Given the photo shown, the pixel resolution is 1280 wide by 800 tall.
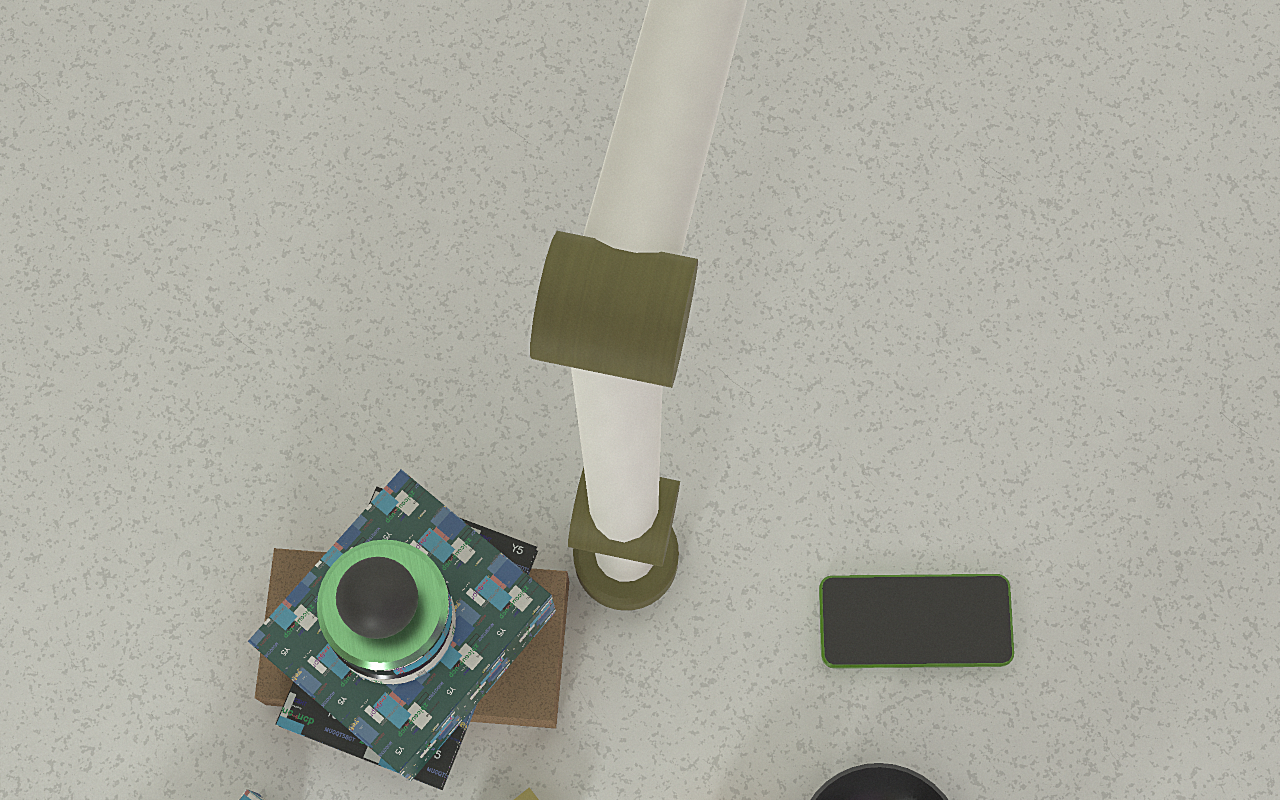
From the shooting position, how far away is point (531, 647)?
1.431 meters

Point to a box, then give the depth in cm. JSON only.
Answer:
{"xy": [472, 655], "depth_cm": 134.0}

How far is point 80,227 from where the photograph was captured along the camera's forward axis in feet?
5.135

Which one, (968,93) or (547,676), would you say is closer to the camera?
(547,676)

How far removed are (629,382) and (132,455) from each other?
70.1 cm

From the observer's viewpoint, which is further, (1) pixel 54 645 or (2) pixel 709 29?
(1) pixel 54 645

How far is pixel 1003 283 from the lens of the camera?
1.552 metres

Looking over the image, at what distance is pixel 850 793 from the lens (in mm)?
1436

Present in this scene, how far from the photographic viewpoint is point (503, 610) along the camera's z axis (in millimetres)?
1348

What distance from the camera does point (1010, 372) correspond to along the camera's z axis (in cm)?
153.3

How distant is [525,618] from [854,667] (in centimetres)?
27.0

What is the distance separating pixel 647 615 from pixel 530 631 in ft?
0.425

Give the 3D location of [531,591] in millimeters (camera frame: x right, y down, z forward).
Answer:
(-74, 130, 1351)

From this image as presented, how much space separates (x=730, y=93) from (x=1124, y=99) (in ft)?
1.037

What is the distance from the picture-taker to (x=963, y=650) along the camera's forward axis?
146.9 centimetres

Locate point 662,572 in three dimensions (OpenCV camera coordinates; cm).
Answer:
(1.7, 12.7, 145.7)

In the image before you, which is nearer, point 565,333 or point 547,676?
point 565,333

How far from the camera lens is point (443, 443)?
1519mm

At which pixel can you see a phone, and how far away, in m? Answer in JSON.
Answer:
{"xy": [916, 621], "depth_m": 1.474}
